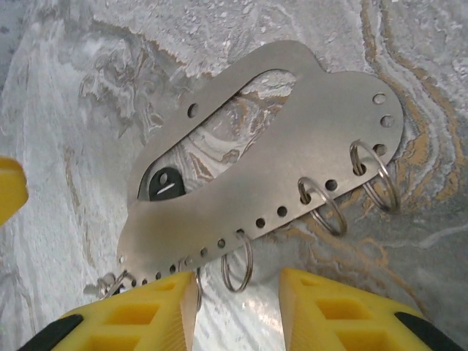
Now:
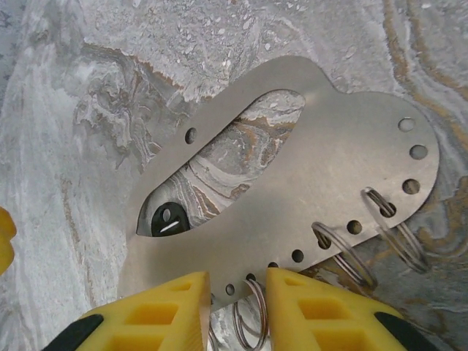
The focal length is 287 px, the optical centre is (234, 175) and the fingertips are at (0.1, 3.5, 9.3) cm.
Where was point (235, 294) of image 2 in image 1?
[225, 247]
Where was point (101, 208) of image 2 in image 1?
[102, 174]
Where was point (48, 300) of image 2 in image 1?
[46, 260]
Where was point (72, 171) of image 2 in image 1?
[76, 141]
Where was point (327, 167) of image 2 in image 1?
[312, 135]
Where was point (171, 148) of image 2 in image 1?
[174, 122]
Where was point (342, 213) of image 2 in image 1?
[322, 174]
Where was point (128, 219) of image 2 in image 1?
[129, 185]
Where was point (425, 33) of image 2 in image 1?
[392, 22]
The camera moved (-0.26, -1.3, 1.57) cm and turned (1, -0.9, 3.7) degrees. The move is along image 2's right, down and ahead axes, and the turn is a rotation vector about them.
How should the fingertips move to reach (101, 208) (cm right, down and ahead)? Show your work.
Match in image 1: (102, 174)
Lens distortion: small
Corrected for the turn = (102, 174) rotated by (-1, 0.9, -3.7) degrees = (108, 187)
Parallax in y = 187 - 208 = -21 px
Pixels from centre = 187 - 175 = 12 px
Depth = (focal length * move down - pixels from centre * move ahead) / parallax = (287 * (-1.3) - 12 * 1.57) / (-21) = (-373.1 - 18.84) / (-21) = -391.94 / (-21) = 18.7 cm
Right of the camera = (x - centre x) * depth / focal length = (101 - 234) * 18.7 / 287 = -8.7 cm
Down from the camera = (y - centre y) * depth / focal length = (208 - 175) * 18.7 / 287 = 2.2 cm
From the fingertips = (right, down, depth) - fingertips = (-8.7, 2.2, 18.7) - (0.1, 3.5, 9.3) = (-8.8, -1.3, 9.4) cm
If I closed now, would that point be between the fingertips? no
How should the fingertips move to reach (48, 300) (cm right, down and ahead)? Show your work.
Match in image 1: (46, 260)
Lens distortion: small
Corrected for the turn = (46, 260) rotated by (-1, 0.9, -3.7) degrees = (57, 276)
Parallax in y = 276 - 300 = -24 px
Pixels from centre = 276 - 175 = 101 px
Depth = (focal length * move down - pixels from centre * move ahead) / parallax = (287 * (-1.3) - 101 * 1.57) / (-24) = (-373.1 - 158.57) / (-24) = -531.67 / (-24) = 22.2 cm
Right of the camera ~ -14.6 cm
Down from the camera ~ 9.8 cm
From the fingertips = (right, down, depth) - fingertips = (-14.6, 9.8, 22.2) - (0.1, 3.5, 9.3) = (-14.7, 6.3, 12.9) cm
If I closed now, would that point be between the fingertips? no
